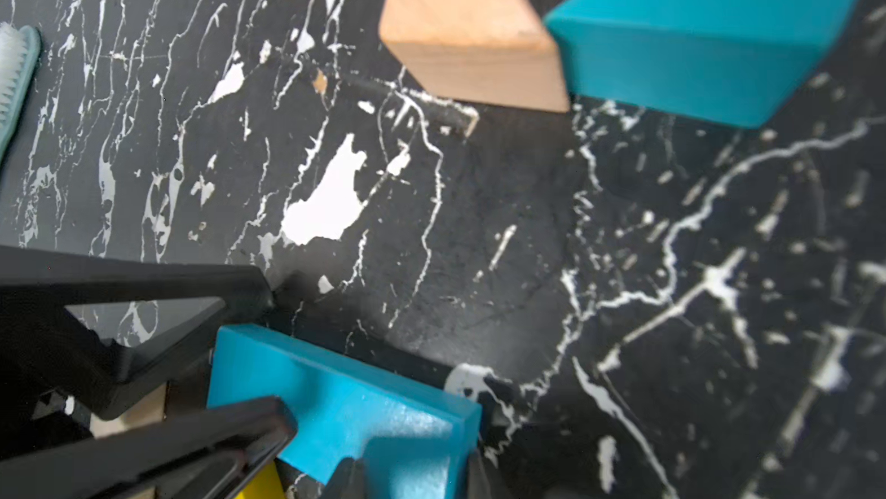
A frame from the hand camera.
Need to know: does aligning with the blue triangle at (698, 33) require a leftward move of the jaws? no
Along the approach direction, how far is the plain wood triangle at (461, 25) past the fingertips? I need it in millimetres. Just the number. 27
Give the along-axis distance from the fingertip plane to the blue triangle at (698, 33). I need it in millimetres. Just the number. 6
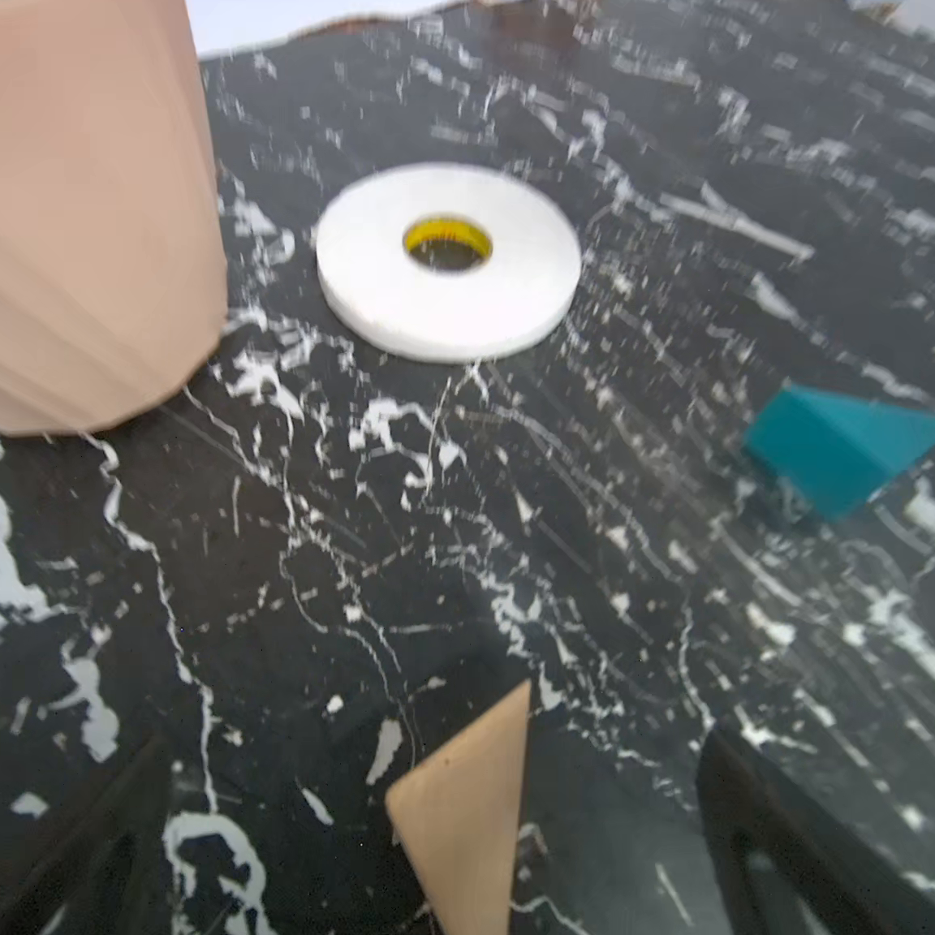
Need to know: does aligning with the blue triangle at (889, 431) require a leftward move of the jaws? no
Along the approach direction, how far is the blue triangle at (889, 431) past the fingertips? I need it in millimetres. Just the number. 93
Give the along-axis distance from the fingertip plane to the plain-wood triangle at (456, 796). I need it in millimetres. Just the number. 9
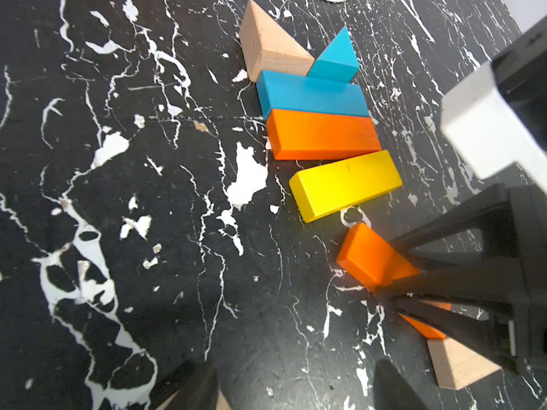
Need to know: does aligning with the yellow bar at (329, 187) require a leftward move of the jaws? no
Along the approach direction, how far is the orange bar at (307, 136) past the fingertips? I need it in millimetres. Just the number. 132
Give the along-axis distance from the fingertip plane to the blue triangle at (334, 66). I need it in millimetres. Just the number. 172
